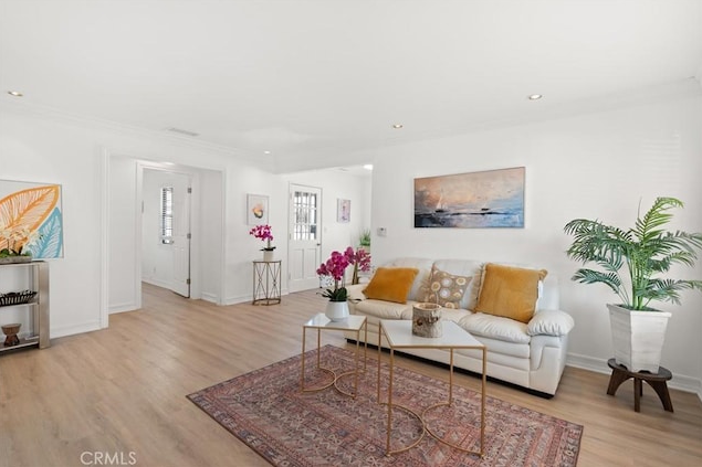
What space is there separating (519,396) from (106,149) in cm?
494

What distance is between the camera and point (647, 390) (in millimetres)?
2610

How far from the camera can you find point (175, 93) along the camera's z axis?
114 inches

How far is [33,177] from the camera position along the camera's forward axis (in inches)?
133

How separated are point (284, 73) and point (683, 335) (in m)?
3.82

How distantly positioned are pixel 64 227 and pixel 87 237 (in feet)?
0.79

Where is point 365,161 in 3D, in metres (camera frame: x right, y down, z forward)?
(0.20, -1.02, 4.62)

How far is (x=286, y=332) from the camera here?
388 centimetres

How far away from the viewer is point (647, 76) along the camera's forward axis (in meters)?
2.44

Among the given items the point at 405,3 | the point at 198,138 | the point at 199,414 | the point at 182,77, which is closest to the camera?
the point at 405,3

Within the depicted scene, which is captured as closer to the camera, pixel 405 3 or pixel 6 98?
pixel 405 3

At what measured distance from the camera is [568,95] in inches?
110

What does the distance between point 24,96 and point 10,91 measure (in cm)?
13

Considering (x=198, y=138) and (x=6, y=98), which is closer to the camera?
(x=6, y=98)

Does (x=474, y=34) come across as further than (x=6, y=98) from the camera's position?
No

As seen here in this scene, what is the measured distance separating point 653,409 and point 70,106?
569cm

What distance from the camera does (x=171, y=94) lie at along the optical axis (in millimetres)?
2913

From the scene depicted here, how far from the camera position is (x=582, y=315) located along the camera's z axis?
10.0ft

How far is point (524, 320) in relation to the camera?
2762 millimetres

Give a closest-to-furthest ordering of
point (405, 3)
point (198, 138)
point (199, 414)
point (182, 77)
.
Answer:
point (405, 3) < point (199, 414) < point (182, 77) < point (198, 138)

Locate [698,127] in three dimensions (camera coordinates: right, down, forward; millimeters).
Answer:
(2790, -853, 2607)

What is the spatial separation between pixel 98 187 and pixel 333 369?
3.43m

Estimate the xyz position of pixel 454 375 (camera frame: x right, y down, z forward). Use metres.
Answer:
(0.91, 1.25, 2.85)
